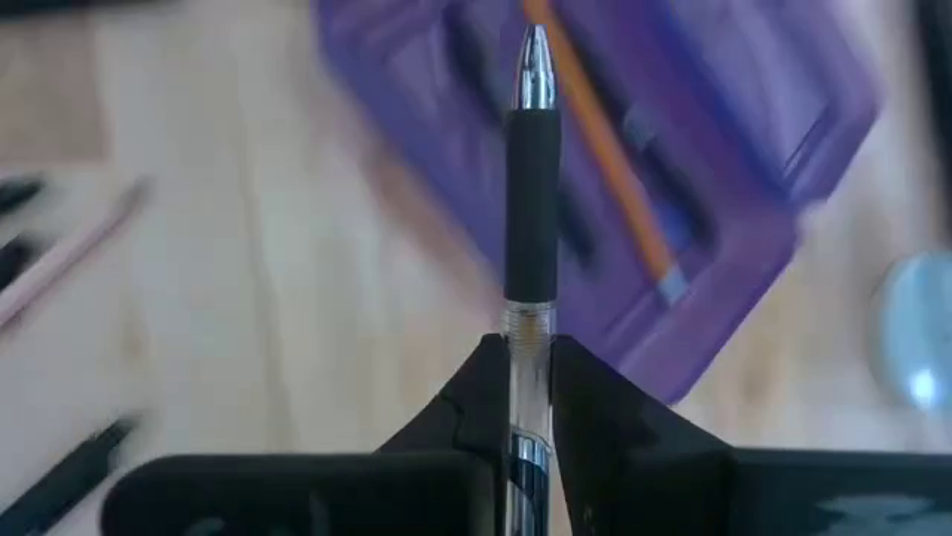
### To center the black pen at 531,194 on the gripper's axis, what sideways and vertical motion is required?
0.000 m to the right / 0.037 m up

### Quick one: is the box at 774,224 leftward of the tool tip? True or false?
false

